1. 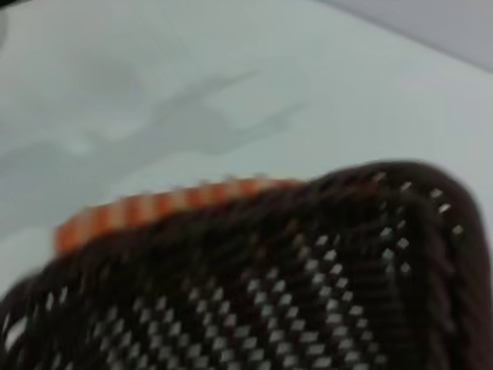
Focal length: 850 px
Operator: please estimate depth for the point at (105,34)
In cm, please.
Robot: About 75.4 cm from the camera.
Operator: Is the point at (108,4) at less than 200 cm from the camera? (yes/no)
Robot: Yes.
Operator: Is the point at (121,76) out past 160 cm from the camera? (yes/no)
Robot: No.
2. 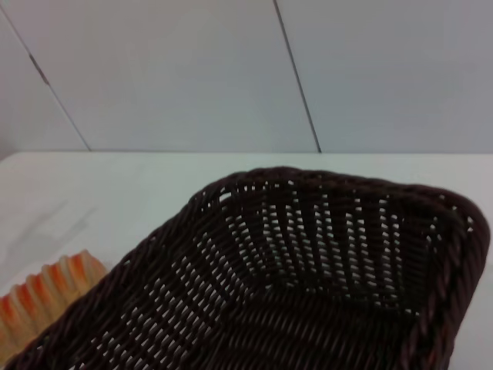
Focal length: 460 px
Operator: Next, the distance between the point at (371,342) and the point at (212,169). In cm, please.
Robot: 29.2 cm or so.
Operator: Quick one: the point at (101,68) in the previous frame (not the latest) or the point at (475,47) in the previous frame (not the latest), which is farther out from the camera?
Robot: The point at (101,68) in the previous frame (not the latest), I'd say.
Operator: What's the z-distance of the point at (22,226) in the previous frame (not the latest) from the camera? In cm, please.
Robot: I'd estimate 54.2 cm.
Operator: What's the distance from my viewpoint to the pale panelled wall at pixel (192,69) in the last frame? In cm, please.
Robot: 49.4 cm, roughly.
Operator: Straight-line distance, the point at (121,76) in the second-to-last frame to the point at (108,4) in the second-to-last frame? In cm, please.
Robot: About 15.3 cm apart.
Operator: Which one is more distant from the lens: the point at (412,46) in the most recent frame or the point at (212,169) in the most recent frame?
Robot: The more distant is the point at (212,169) in the most recent frame.
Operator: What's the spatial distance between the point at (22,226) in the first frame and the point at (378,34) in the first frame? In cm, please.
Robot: ~31.2 cm
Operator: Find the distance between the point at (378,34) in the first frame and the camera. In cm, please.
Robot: Somewhere near 66.6 cm.
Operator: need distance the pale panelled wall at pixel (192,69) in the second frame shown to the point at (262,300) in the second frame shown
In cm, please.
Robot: Best guess: 26.1 cm.
